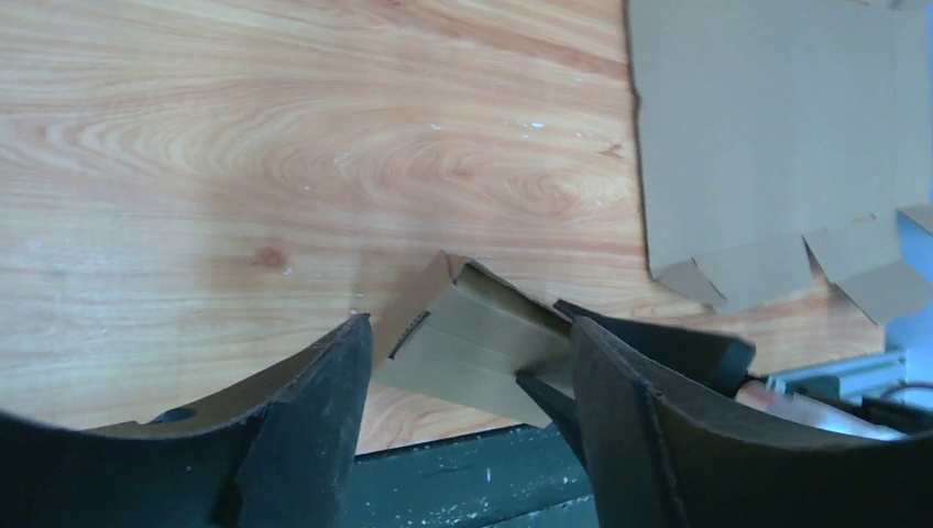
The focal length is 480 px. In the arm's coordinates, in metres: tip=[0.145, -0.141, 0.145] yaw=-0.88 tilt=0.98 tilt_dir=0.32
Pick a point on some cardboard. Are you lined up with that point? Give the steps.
Cardboard: pixel (464, 332)
Going straight down, the gripper lands at: (351, 296)
Offset right in the picture ≈ 0.045 m
Offset up in the picture ≈ -0.016 m
Picture right, in the arm's axes = (cos(yaw), sin(yaw)) = (cos(-0.88), sin(-0.88)) = (0.637, -0.771)
Picture up, in the arm's axes = (-sin(yaw), cos(yaw)) = (0.771, 0.637)
Move = offset right × picture right + offset up × picture up = 0.045 × (0.637, -0.771) + (-0.016) × (0.771, 0.637) = (0.016, -0.045) m
Goal = tip + move = (0.145, -0.141) + (0.016, -0.045) = (0.161, -0.186) m
Distance to move = √(0.016² + (-0.045)²) = 0.048 m
Lined up (within 0.02 m)? 0.048 ≥ 0.02, so no
